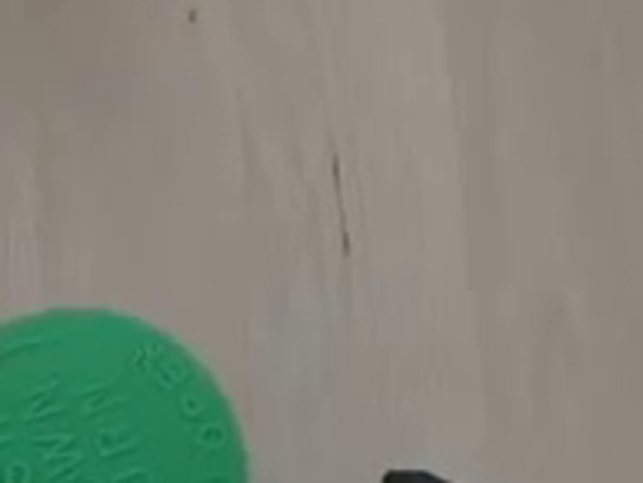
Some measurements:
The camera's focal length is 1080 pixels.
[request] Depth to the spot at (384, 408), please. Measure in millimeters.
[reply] From where the picture was taken, the spot at (384, 408) is about 232 mm away.
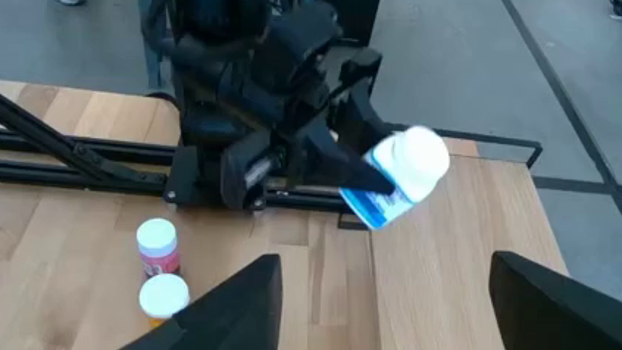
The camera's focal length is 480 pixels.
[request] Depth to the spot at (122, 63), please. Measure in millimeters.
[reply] From where the picture was taken, the spot at (122, 63) is about 1908 mm away.
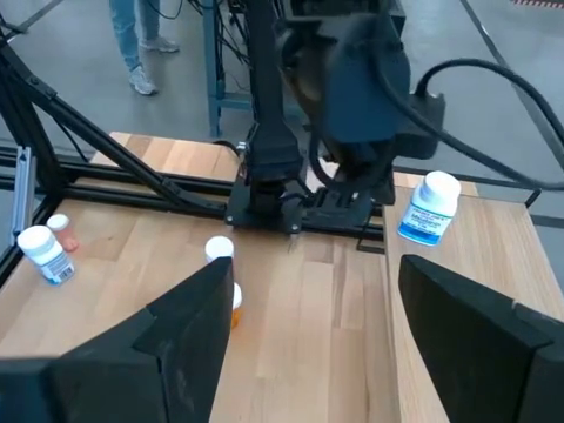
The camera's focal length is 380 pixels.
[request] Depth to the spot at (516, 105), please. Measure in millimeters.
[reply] From where the picture was taken, the spot at (516, 105) is about 2186 mm away.
